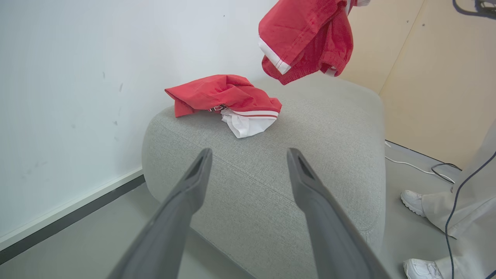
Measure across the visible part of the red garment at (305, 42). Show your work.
True span ≈ 13.8 cm
Edge pixels: (259, 42), (352, 42)
Span in pixels = 352 - 259 = 93 px
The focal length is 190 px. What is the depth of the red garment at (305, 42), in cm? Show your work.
Depth = focal length * true span / span in pixels = 190 * 13.8 / 93 = 28.2 cm
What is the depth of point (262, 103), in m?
0.397
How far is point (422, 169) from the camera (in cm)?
112.5
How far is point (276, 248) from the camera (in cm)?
31.7
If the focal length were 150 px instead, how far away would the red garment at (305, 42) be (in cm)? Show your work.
Depth = focal length * true span / span in pixels = 150 * 13.8 / 93 = 22.3 cm
